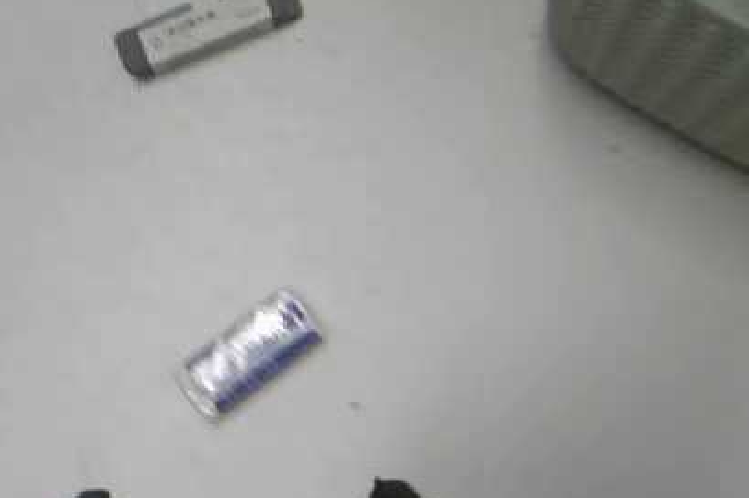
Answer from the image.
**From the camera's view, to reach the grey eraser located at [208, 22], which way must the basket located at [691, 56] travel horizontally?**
left

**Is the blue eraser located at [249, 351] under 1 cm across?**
No

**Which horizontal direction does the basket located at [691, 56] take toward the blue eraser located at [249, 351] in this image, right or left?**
left

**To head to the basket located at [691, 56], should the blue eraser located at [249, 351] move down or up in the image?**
up

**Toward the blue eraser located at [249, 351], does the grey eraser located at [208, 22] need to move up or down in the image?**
down

